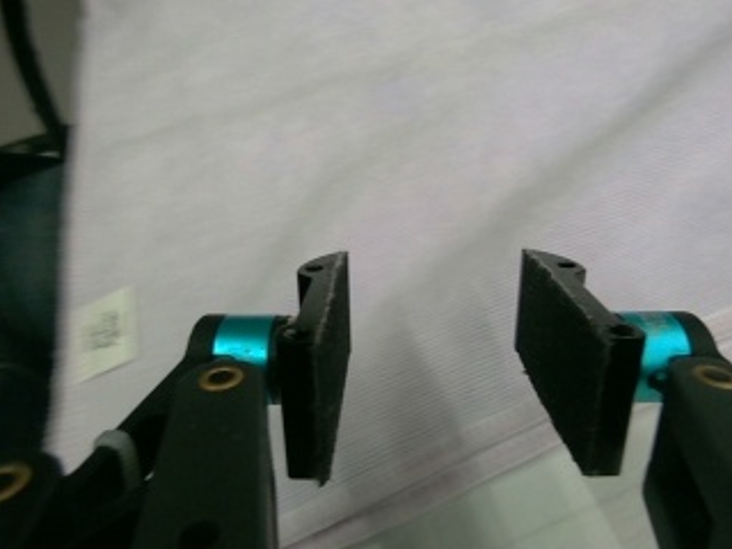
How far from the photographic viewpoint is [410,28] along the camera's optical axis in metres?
0.25

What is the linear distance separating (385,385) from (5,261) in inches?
12.62

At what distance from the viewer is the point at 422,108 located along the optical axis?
0.21m

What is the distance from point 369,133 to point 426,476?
13.5 centimetres

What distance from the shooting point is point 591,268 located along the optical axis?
0.15 metres

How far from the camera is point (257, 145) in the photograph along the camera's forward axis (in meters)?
0.21

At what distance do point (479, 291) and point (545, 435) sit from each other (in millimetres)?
46

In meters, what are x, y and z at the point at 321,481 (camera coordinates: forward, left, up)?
(0.078, 0.007, -0.032)

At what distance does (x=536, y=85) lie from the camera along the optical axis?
20.3 centimetres

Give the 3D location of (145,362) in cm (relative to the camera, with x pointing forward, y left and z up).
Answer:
(15.7, 6.9, -2.7)

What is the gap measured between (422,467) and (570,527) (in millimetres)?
36

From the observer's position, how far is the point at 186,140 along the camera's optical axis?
0.22 m

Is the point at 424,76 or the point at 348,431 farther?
the point at 424,76

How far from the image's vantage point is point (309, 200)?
0.19 metres

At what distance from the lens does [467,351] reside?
0.458 feet

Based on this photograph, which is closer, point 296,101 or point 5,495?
point 5,495

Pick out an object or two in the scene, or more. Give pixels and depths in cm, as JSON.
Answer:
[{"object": "label", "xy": [106, 332], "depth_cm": 16.7}, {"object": "towel", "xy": [495, 126], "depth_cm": 19.2}]

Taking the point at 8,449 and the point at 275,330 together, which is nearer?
the point at 275,330
